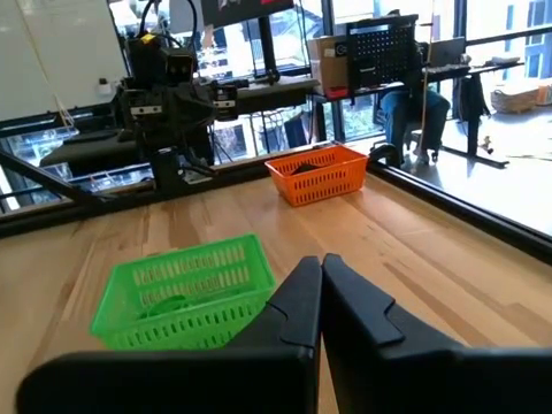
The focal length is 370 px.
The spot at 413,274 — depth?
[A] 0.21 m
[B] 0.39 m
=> [B] 0.39 m
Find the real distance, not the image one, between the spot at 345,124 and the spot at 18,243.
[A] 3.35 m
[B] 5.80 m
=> [A] 3.35 m
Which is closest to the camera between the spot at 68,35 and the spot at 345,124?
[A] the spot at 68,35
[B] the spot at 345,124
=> [A] the spot at 68,35
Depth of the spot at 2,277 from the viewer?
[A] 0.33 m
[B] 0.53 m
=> [B] 0.53 m
